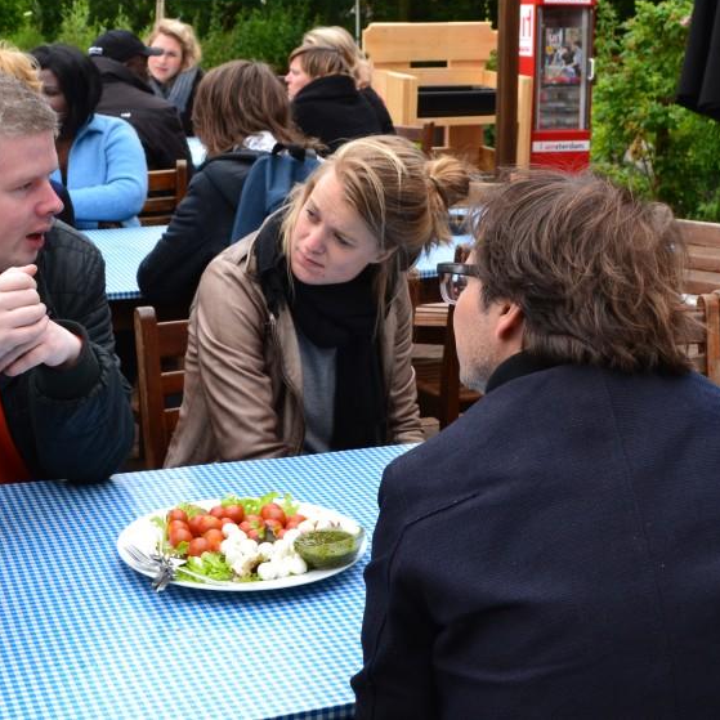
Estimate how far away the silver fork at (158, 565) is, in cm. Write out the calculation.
Edge pixels: (129, 544), (162, 591)
Physical size ≈ 8.7 cm
Apparent size = sqrt((162 - 129)^2 + (591 - 544)^2) = 57 px
Focal length ≈ 1380 px
Depth = focal length * physical size / apparent size = 1380 * 8.7 / 57 = 210.6 cm
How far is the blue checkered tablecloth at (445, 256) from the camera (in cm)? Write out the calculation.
Edge pixels: (417, 276), (466, 234)
Physical size ≈ 21.9 cm
Apparent size = sqrt((466 - 417)^2 + (276 - 234)^2) = 65 px
Depth = focal length * physical size / apparent size = 1380 * 21.9 / 65 = 465.0 cm
